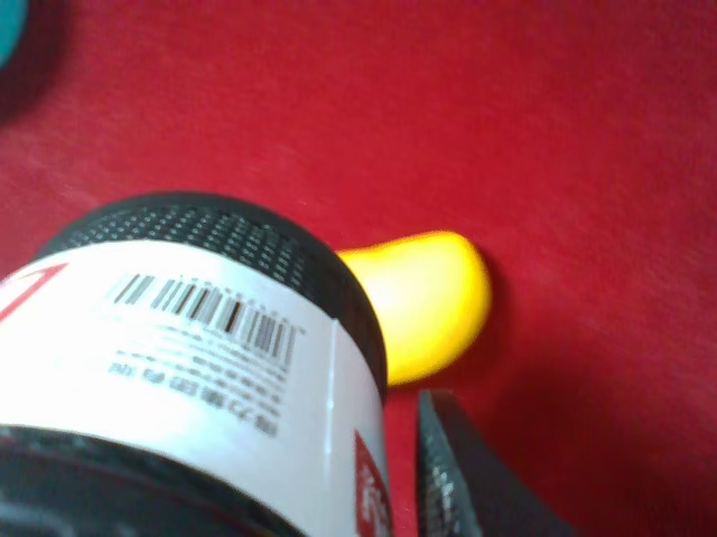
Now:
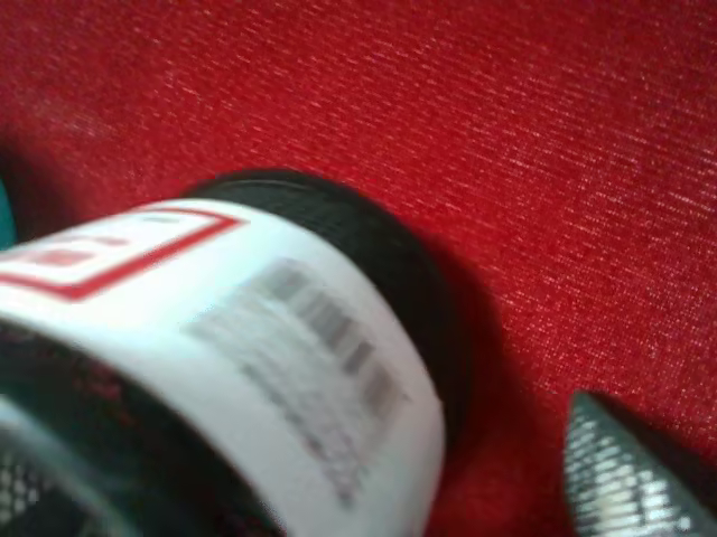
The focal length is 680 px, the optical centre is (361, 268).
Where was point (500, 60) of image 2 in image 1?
out of view
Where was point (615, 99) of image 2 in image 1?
out of view
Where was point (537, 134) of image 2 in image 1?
out of view
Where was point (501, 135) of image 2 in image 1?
out of view
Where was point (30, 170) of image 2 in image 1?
out of view
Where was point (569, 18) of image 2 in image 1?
out of view
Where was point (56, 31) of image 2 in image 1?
out of view
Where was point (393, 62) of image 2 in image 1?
out of view
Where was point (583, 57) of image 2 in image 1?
out of view
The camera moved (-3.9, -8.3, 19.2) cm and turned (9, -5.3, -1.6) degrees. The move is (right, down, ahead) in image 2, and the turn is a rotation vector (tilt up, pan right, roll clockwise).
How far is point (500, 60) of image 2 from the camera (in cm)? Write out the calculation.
Same point in image 1: out of view, so can't triangulate
Depth by eye: about 15.4 cm
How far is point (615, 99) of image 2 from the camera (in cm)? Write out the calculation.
Same point in image 1: out of view, so can't triangulate
Depth by eye: about 14.7 cm
